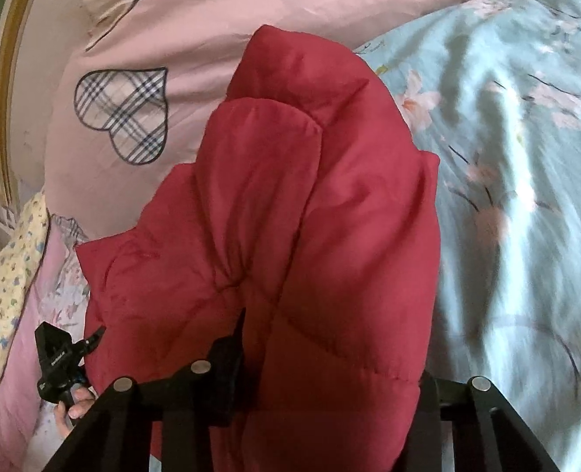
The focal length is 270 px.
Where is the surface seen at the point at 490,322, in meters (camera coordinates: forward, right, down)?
(0.109, 0.105, 0.045)

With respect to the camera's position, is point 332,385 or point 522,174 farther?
point 522,174

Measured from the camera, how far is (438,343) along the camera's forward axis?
5.02 inches

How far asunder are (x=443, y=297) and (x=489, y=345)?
42 mm

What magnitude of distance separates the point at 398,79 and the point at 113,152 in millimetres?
459

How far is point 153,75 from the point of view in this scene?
294mm

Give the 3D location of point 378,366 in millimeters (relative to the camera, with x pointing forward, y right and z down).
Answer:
(61, 22, 33)

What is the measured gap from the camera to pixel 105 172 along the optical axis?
436 mm

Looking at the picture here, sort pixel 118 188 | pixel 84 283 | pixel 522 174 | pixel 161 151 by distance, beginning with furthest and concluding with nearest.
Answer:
1. pixel 84 283
2. pixel 118 188
3. pixel 161 151
4. pixel 522 174

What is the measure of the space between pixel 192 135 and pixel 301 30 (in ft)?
0.758

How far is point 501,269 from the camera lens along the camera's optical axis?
114mm

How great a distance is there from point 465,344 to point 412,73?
23.0 centimetres

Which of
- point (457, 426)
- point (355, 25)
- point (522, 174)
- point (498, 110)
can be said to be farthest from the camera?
point (355, 25)

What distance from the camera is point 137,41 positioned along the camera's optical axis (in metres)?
0.252

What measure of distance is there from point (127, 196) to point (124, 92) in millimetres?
251

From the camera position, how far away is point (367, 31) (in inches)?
9.46

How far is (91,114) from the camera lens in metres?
0.331

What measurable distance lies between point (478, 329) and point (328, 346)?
10.2 cm

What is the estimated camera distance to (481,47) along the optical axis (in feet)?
0.495

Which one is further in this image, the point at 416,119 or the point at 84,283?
the point at 84,283

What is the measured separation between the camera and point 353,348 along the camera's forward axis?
65 mm

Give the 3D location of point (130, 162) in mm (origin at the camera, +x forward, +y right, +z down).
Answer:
(418, -292, -135)

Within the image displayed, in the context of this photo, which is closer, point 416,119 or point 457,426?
point 457,426
